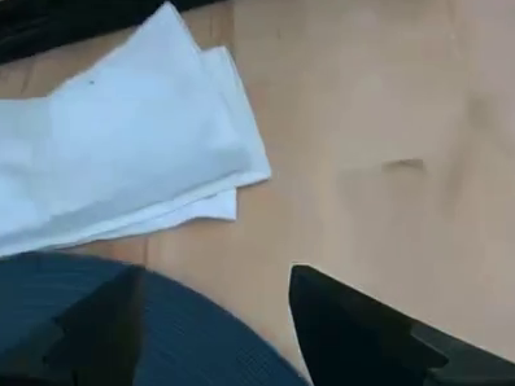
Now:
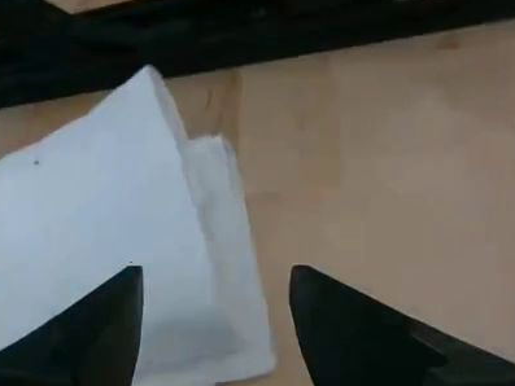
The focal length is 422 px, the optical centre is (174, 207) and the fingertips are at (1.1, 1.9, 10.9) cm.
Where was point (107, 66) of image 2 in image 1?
[132, 7]
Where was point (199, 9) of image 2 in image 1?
out of view
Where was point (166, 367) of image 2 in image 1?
[204, 183]
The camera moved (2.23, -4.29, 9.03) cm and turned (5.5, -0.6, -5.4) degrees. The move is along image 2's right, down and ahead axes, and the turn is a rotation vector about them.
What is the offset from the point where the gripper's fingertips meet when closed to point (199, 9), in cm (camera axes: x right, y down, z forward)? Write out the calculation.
Same point in image 1: out of view, so can't triangulate
Depth: about 26.9 cm
Right of the camera: about 1.6 cm
Down from the camera: about -12.8 cm
Offset = (right, down, depth) - fingertips = (1.6, -12.8, 26.9) - (1.1, 1.9, 10.9) = (0.5, -14.7, 16.0) cm
If I closed now, would that point be between the fingertips? no
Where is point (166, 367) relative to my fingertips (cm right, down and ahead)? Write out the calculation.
Same point in image 1: (204, 183)
Lens distortion: small
With the camera's turn undone = (204, 183) rotated by (-5.5, 0.6, 5.4) degrees = (209, 227)
Parallax in y = 227 - 367 = -140 px
Pixels from centre = 227 - 207 = 20 px
Depth = (focal length * move down - pixels from centre * move ahead) / parallax = (422 * (-4.29) - 20 * 9.03) / (-140) = (-1810.38 - 180.6) / (-140) = -1990.98 / (-140) = 14.2 cm
Right of the camera = (x - centre x) * depth / focal length = (166 - 174) * 14.2 / 422 = -0.3 cm
Down from the camera = (y - centre y) * depth / focal length = (367 - 207) * 14.2 / 422 = 5.4 cm
Offset = (right, down, depth) - fingertips = (-0.3, 5.4, 14.2) - (1.1, 1.9, 10.9) = (-1.4, 3.5, 3.3) cm
If I closed now, would that point be between the fingertips? no
